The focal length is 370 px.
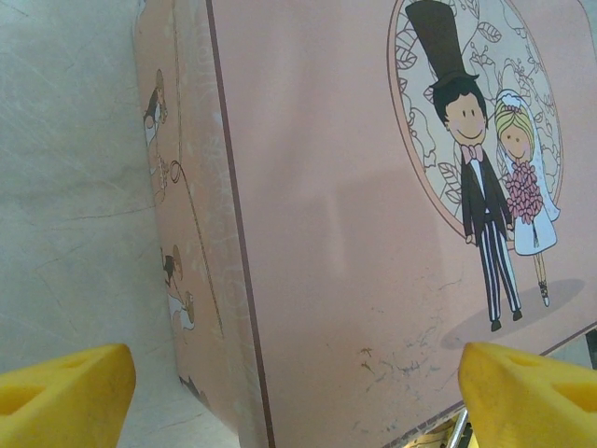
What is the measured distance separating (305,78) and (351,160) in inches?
0.99

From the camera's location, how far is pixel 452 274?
0.397 ft

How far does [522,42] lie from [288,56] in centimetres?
13.4

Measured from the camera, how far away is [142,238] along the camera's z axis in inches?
5.99

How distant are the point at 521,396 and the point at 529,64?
159mm

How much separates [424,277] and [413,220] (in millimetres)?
18

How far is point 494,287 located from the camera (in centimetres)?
13.3

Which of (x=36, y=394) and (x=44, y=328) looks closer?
(x=36, y=394)

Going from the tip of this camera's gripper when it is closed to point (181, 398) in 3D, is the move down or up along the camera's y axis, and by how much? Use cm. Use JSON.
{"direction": "down", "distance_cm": 3.7}

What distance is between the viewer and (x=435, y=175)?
12.2cm

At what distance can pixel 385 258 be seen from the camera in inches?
4.13

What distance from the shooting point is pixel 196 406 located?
15.5 centimetres

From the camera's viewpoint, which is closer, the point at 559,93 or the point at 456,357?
the point at 456,357

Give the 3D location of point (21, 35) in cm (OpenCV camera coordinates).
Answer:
(-10.4, -7.2, 13.9)

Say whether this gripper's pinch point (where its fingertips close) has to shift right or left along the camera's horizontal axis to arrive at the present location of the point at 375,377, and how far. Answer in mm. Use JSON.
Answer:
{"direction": "right", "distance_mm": 21}

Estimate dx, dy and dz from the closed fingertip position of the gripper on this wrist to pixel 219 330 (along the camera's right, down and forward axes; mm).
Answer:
(-20, -8, 2)

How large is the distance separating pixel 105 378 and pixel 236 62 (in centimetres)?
7.9

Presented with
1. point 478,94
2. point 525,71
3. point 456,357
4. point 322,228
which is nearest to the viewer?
point 322,228

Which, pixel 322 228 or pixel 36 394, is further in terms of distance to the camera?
pixel 322 228

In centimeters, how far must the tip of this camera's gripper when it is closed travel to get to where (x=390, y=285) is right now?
3.5

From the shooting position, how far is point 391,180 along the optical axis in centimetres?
11.0

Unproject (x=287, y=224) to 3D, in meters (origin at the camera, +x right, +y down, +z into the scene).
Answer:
(-0.001, 0.000, 0.088)

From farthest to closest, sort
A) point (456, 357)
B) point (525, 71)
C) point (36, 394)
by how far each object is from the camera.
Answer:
point (525, 71) → point (456, 357) → point (36, 394)

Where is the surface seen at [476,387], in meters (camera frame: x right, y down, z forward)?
(0.043, 0.039, 0.086)

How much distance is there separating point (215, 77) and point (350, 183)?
0.044m

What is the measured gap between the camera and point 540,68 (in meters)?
0.173

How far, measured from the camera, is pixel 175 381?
0.152 meters
